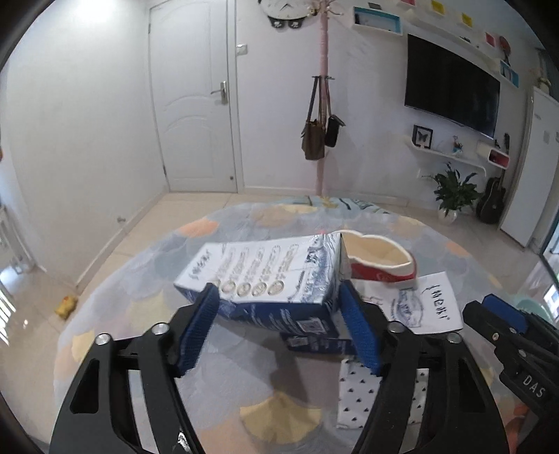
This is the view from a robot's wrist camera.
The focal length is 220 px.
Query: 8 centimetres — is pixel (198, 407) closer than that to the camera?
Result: no
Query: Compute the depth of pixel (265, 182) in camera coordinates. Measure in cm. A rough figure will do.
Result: Estimated at 187 centimetres.
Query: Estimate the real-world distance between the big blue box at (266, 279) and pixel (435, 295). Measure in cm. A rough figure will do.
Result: Just about 13 centimetres.
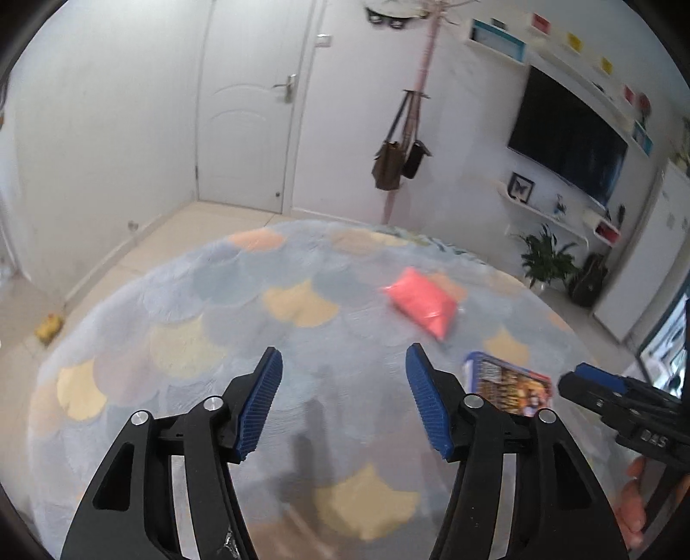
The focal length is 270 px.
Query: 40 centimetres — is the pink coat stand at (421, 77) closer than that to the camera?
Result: no
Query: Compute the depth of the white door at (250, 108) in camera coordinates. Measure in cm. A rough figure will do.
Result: Estimated at 141 centimetres.
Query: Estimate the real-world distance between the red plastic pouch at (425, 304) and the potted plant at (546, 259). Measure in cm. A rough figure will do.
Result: Just about 176 centimetres.
